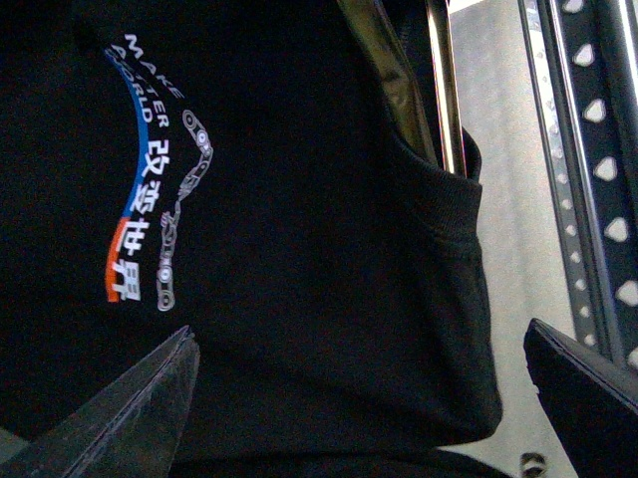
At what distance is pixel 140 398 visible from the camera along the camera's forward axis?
7.6 centimetres

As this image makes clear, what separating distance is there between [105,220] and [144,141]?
70 millimetres

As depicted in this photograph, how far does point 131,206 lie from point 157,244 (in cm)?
3.7

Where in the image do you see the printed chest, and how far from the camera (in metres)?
[151, 199], 0.305 metres

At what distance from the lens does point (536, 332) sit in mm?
97

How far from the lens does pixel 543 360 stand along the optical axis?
0.302ft

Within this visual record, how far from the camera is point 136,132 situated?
30.6cm

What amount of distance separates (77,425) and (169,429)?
26 mm

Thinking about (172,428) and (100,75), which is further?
(100,75)

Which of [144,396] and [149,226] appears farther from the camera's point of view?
[149,226]

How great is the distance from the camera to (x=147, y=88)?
0.299 metres

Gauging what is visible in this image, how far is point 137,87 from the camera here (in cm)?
30.0

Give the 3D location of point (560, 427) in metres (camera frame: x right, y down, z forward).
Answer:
(0.054, 0.041, 0.088)

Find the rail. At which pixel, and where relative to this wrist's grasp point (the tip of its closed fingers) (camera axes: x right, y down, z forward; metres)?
(588, 149), offset (0.254, -0.114, 0.282)

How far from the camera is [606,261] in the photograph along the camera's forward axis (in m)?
0.358

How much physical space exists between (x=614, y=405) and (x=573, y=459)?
20 mm

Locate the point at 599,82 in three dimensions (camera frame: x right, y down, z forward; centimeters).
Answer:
(26.6, -15.4, 37.3)

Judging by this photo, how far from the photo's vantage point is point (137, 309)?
30.3 centimetres
